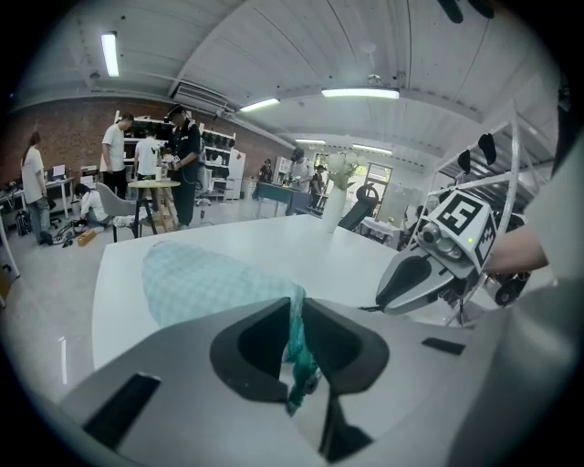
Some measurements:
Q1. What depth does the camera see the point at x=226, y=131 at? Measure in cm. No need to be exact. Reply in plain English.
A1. The depth of the point at x=226, y=131 is 335 centimeters.

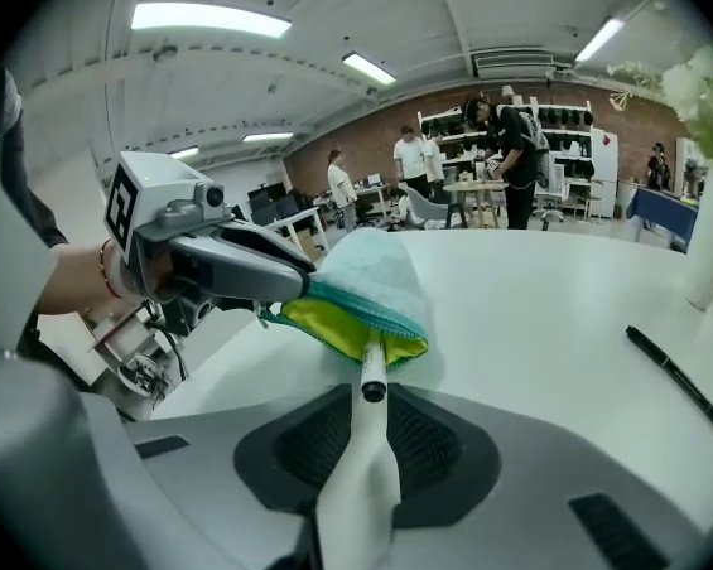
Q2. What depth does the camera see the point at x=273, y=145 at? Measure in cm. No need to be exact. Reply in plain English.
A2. The depth of the point at x=273, y=145 is 438 centimeters.

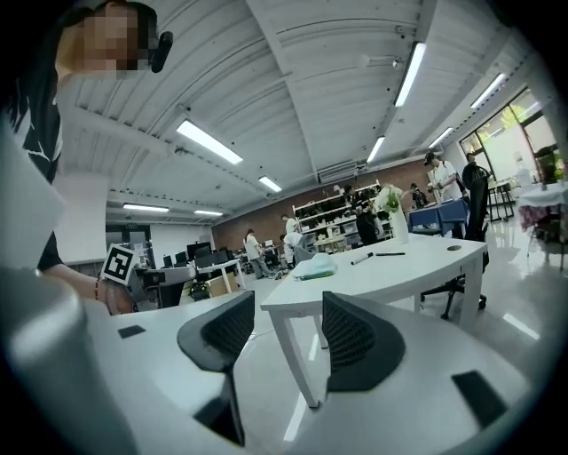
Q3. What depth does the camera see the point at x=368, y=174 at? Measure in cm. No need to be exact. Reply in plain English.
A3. The depth of the point at x=368, y=174 is 422 centimeters.

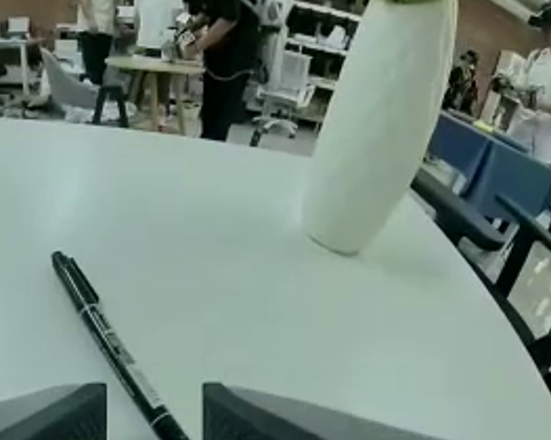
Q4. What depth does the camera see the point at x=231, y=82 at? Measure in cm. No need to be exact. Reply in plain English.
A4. The depth of the point at x=231, y=82 is 189 centimeters.

